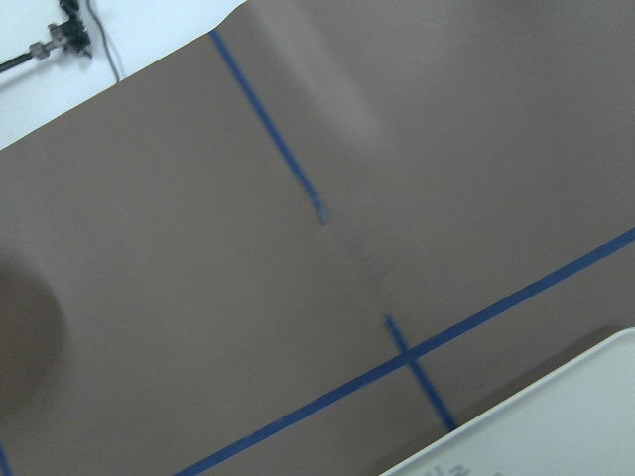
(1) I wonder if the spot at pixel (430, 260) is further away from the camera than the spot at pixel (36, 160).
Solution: No
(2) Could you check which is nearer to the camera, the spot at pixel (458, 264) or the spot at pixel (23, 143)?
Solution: Going with the spot at pixel (458, 264).
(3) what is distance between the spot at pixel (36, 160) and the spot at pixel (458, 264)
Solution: They're about 46.0 cm apart.
